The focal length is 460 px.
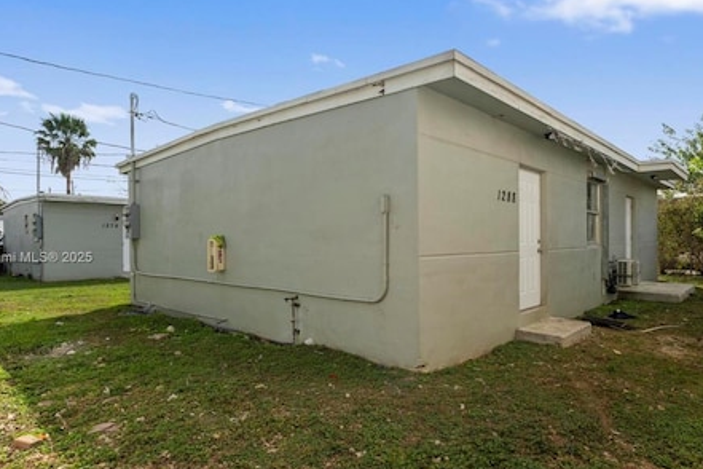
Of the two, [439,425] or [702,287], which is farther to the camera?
[702,287]

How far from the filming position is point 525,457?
2.64 m

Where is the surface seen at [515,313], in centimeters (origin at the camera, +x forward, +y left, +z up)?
(553, -209, -100)

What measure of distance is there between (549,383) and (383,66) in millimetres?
3384

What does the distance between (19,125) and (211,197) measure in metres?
23.8

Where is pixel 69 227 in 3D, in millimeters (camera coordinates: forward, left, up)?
(15285, 8695, 174)

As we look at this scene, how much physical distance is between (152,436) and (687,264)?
51.7ft

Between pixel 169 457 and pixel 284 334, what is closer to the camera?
pixel 169 457

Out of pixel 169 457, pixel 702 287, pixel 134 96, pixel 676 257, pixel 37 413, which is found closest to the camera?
pixel 169 457

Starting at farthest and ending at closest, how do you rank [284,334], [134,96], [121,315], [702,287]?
[134,96]
[702,287]
[121,315]
[284,334]

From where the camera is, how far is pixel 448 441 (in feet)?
9.49

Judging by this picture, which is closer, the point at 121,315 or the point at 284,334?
the point at 284,334

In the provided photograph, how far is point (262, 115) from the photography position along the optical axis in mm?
5929

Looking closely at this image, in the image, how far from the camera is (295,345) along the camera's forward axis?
5498 mm

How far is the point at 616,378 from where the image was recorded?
4.05 metres

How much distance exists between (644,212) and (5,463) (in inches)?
483

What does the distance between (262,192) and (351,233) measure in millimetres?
1724

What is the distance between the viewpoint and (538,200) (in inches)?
247

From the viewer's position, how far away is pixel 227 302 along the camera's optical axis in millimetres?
6733

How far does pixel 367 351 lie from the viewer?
185 inches

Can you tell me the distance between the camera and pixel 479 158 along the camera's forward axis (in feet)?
16.4

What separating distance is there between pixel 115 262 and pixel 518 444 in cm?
1583

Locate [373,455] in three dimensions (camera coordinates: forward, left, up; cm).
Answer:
(276, -15, -137)
